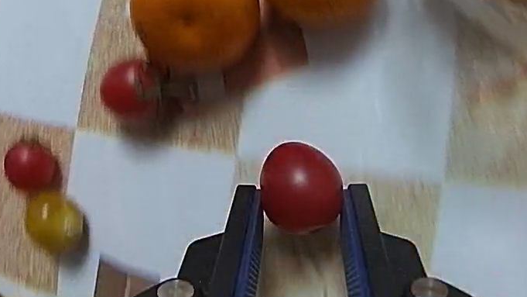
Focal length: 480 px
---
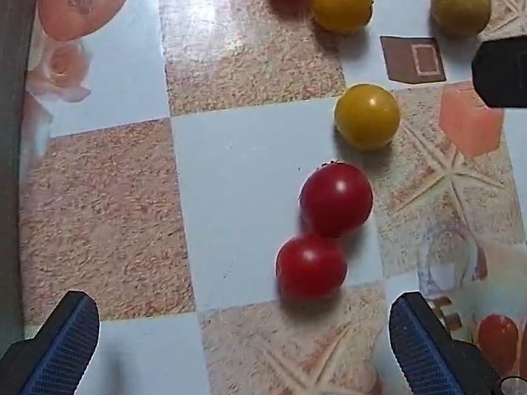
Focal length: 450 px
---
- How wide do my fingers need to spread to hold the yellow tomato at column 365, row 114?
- 0.021 metres
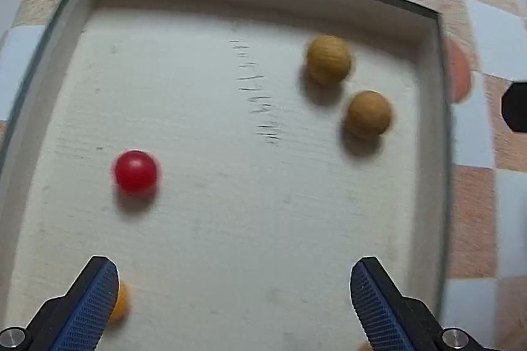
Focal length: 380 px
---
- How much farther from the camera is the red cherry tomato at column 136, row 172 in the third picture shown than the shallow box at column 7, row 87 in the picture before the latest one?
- 0.028 metres
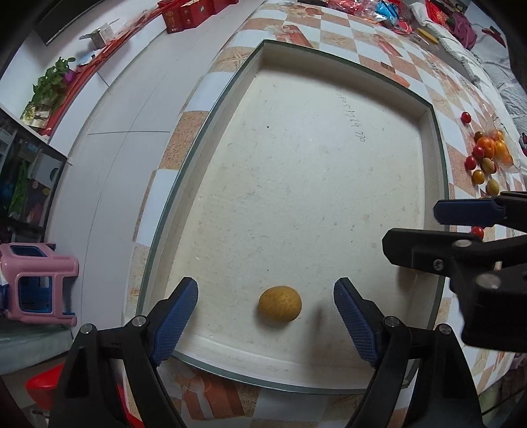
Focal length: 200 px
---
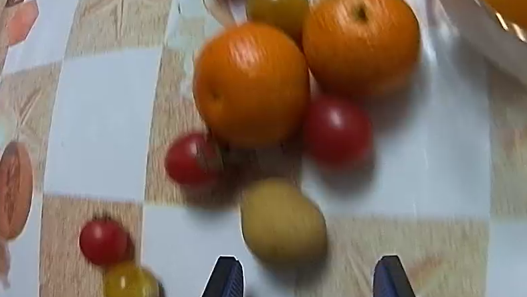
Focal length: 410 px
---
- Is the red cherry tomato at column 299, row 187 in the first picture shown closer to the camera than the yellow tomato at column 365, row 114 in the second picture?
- Yep
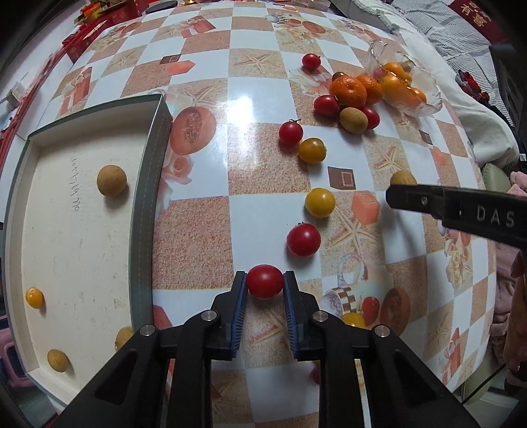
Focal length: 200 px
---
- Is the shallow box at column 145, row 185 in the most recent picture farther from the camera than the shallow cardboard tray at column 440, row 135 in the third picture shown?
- Nope
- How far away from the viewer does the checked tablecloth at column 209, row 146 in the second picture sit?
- 0.149 metres
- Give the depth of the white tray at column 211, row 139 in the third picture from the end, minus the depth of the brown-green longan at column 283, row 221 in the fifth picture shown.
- 0.025 metres
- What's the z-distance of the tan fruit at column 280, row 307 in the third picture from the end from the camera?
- 0.112 metres
